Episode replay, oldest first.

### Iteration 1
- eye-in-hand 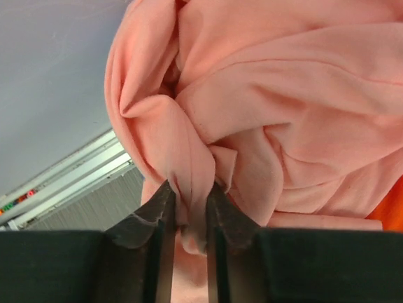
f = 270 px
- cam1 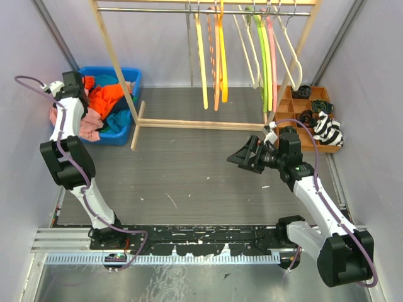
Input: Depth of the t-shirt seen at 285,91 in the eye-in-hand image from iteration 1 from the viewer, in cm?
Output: 11.3 cm
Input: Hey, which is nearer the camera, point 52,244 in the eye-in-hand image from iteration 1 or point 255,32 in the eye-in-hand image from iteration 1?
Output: point 52,244 in the eye-in-hand image from iteration 1

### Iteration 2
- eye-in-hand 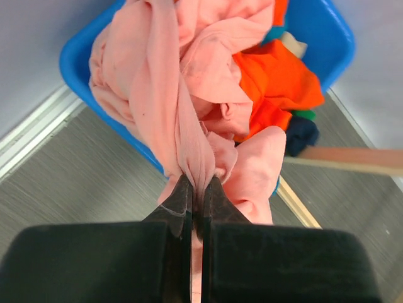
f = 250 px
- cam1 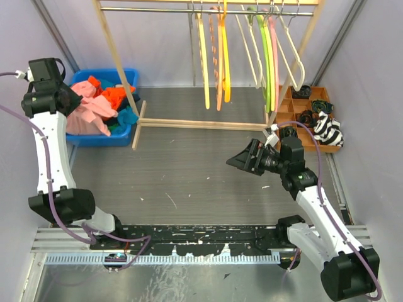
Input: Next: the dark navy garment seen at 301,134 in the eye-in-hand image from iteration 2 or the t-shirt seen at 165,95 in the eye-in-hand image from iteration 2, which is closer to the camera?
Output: the t-shirt
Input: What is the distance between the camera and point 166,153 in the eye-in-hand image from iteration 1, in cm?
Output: 12.3 cm
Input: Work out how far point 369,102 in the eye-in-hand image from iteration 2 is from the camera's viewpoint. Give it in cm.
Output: 52.9 cm
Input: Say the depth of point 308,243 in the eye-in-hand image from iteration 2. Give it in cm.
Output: 3.2 cm
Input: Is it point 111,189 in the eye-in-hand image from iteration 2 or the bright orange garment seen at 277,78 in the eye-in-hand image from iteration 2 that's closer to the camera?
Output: the bright orange garment seen at 277,78 in the eye-in-hand image from iteration 2
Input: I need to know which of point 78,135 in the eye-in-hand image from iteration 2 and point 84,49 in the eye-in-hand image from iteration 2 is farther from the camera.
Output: point 78,135 in the eye-in-hand image from iteration 2
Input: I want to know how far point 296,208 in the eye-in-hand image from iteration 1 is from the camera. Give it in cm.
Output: 13.7 cm
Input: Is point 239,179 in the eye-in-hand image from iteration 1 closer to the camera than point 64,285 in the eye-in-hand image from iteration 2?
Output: no
